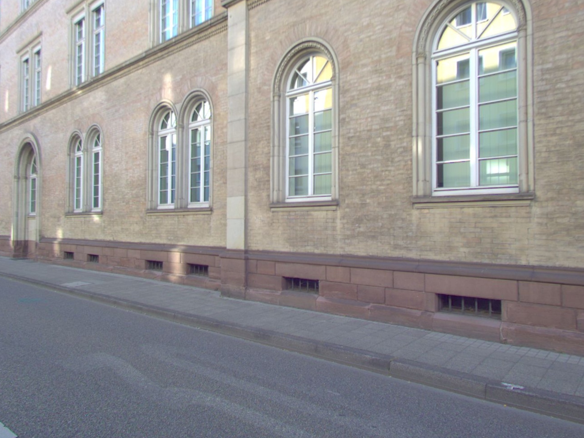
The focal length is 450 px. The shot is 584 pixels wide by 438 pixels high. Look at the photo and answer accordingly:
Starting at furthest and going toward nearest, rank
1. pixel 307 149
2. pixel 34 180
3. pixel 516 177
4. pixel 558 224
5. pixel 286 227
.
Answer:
1. pixel 34 180
2. pixel 307 149
3. pixel 286 227
4. pixel 516 177
5. pixel 558 224

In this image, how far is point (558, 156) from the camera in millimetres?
5394

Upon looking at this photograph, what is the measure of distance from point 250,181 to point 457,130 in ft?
12.6

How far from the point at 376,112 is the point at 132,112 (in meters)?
8.06

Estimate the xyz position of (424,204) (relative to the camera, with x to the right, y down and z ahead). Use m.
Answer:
(1.86, -0.20, 6.46)

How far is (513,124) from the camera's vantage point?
20.7 feet

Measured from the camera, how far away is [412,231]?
656 cm

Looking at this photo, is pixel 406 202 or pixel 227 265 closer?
pixel 406 202

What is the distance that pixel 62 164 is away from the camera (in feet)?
51.2

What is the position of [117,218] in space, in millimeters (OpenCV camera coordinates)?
(-5117, -7, 12890)

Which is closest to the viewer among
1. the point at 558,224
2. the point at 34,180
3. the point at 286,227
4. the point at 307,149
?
the point at 558,224

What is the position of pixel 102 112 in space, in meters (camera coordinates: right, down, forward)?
(-5.89, -3.21, 13.62)

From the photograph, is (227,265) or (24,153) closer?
(227,265)

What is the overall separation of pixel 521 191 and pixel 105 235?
11.4 metres

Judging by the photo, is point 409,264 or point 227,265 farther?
point 227,265

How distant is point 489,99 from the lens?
662 centimetres

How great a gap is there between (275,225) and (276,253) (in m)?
0.51

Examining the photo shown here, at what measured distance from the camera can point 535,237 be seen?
556 cm

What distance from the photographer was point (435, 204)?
20.8ft

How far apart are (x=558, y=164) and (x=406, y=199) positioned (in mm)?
1937

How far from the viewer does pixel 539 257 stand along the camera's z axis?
551 centimetres

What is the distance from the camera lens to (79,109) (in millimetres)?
14742

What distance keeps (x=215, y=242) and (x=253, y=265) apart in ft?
5.48
